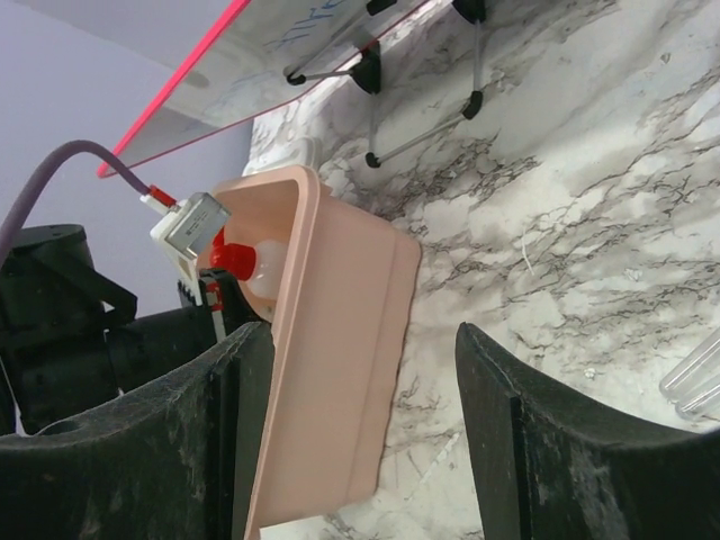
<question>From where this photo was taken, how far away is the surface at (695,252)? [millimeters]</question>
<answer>273</answer>
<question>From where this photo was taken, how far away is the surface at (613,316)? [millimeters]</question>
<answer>303</answer>
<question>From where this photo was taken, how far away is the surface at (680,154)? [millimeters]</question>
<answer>291</answer>
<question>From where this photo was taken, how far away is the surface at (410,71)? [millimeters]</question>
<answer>531</answer>
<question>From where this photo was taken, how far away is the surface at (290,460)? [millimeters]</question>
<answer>370</answer>
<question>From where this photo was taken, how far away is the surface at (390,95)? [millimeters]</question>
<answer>550</answer>
